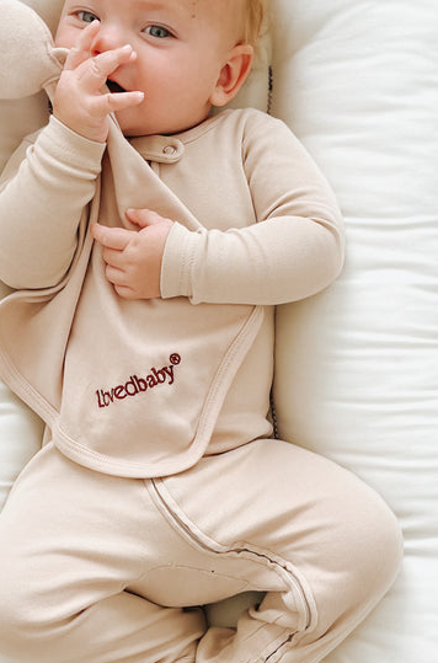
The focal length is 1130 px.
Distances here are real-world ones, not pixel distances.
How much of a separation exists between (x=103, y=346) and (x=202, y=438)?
5.3 inches

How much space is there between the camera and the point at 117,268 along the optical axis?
3.65 ft

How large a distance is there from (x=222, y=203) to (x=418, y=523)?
0.39 meters

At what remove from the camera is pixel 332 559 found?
3.50 feet

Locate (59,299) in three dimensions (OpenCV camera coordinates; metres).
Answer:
(-0.16, -0.03, 1.14)

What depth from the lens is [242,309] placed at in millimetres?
1149

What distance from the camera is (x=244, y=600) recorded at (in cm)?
121

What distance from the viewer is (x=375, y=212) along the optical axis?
3.89ft

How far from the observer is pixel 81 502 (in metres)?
1.10

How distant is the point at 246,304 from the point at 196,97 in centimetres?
21

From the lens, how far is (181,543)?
3.58ft

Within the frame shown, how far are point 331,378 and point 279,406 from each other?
0.24ft

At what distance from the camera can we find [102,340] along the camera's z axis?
1.12m

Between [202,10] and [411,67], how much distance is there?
244 millimetres

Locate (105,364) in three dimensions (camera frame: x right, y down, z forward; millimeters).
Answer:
(-113, 33, 1112)

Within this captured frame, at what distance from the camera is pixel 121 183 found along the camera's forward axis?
1112mm

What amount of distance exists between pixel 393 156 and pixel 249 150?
6.0 inches

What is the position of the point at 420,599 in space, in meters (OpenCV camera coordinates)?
(0.21, 0.28, 1.16)
